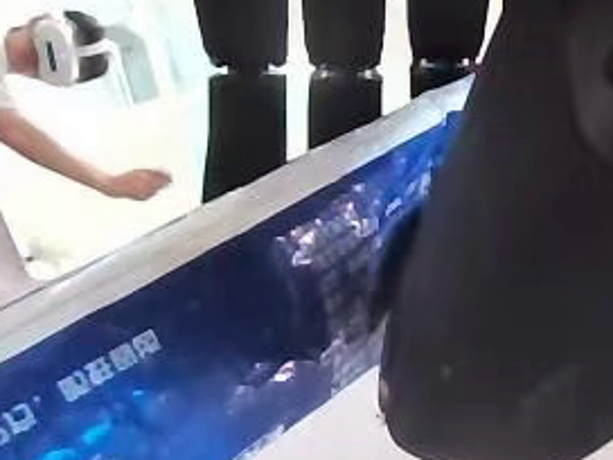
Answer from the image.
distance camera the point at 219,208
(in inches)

3.7

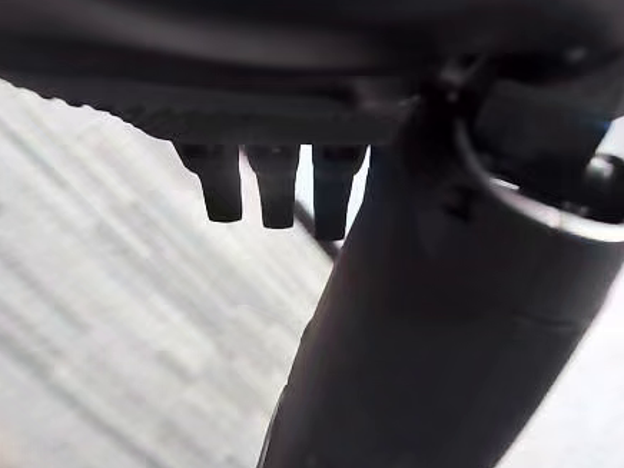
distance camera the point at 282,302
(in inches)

46.5

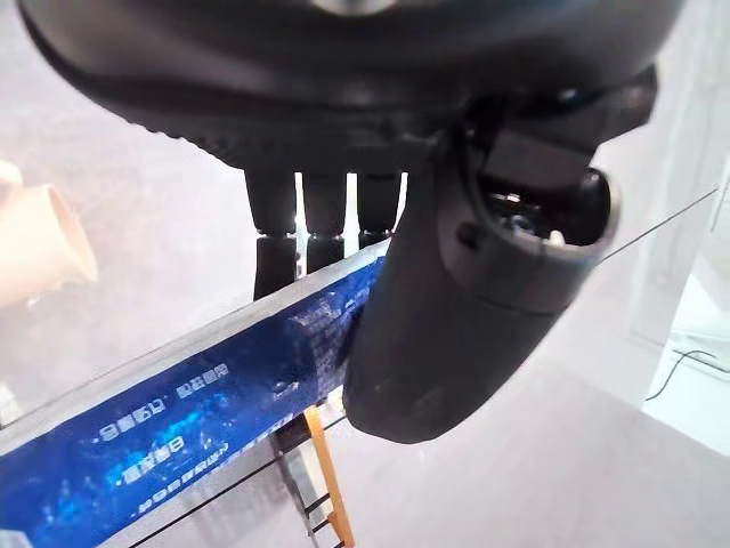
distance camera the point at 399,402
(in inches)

3.1

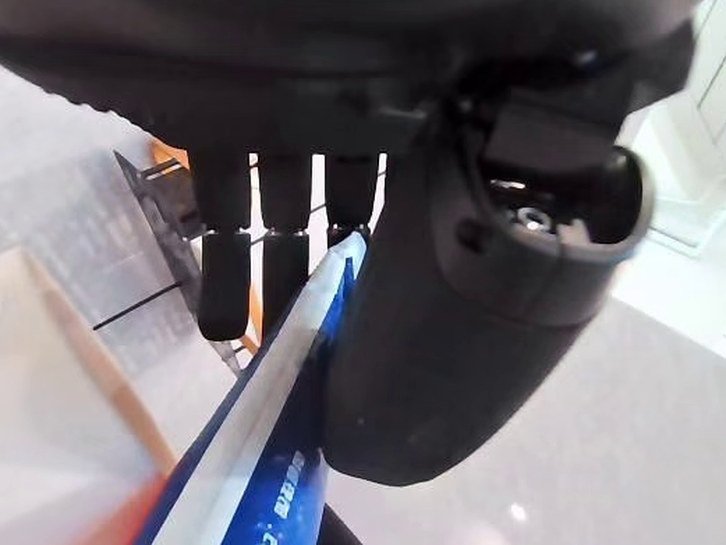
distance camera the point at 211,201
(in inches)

4.6

